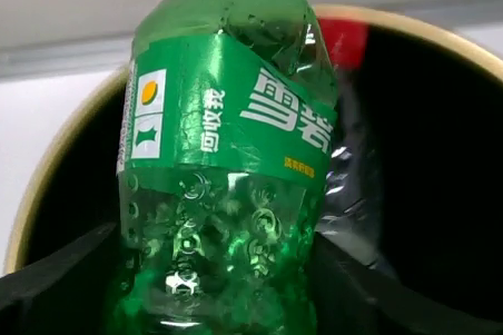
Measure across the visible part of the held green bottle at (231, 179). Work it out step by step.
Real size ~ 6.4 cm
Endpoints: (116, 170), (324, 188)
Size in the image = sqrt((324 - 116)**2 + (188 - 170)**2) = 209 px
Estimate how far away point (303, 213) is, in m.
0.131
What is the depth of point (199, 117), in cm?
12.0
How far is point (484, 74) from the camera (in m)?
0.175
